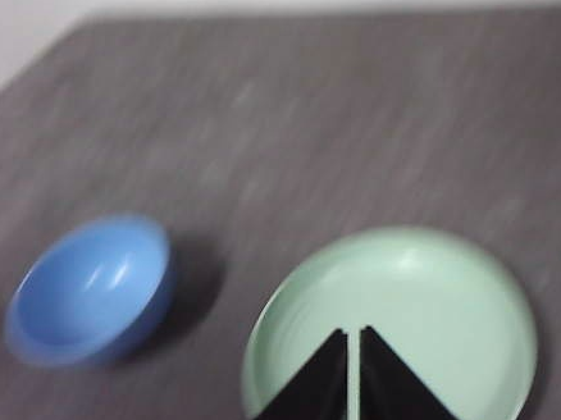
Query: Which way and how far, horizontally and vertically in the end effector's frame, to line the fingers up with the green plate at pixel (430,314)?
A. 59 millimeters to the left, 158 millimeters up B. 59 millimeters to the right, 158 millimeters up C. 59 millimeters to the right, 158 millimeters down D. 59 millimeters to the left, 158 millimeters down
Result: C. 59 millimeters to the right, 158 millimeters down
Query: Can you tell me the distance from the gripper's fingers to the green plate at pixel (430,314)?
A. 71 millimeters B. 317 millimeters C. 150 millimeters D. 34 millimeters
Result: B. 317 millimeters
